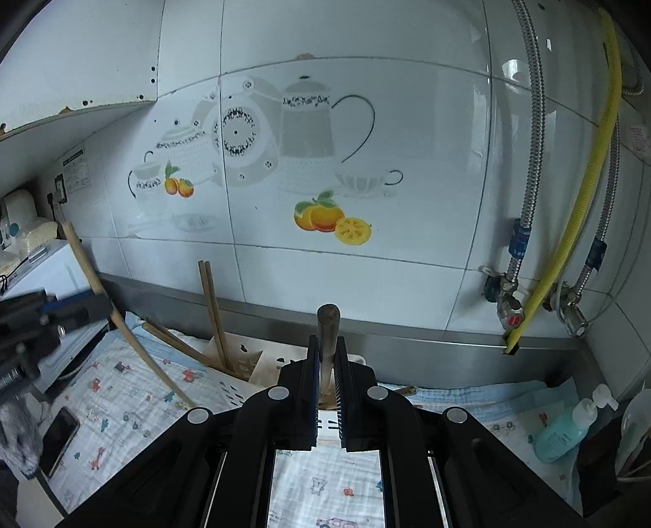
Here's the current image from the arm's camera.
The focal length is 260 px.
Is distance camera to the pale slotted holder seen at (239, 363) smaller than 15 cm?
nope

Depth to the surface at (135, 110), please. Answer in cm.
~28.5 cm

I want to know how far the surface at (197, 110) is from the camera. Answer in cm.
~28.1 cm

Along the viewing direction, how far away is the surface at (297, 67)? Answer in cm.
~23.7 cm

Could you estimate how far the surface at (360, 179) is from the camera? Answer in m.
~0.290 m

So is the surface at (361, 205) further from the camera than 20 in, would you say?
nope

